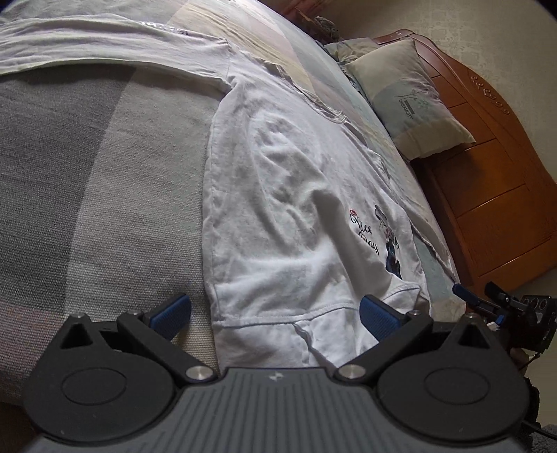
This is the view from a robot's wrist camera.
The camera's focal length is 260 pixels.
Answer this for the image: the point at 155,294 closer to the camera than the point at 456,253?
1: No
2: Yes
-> 2
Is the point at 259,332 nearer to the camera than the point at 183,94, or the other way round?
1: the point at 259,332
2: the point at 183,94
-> 1
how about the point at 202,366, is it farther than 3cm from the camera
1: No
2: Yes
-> 2
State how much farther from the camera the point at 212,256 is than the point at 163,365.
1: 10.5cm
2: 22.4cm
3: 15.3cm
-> 1
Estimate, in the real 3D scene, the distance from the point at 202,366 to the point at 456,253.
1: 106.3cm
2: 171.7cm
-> 1
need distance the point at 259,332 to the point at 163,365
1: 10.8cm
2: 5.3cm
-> 1
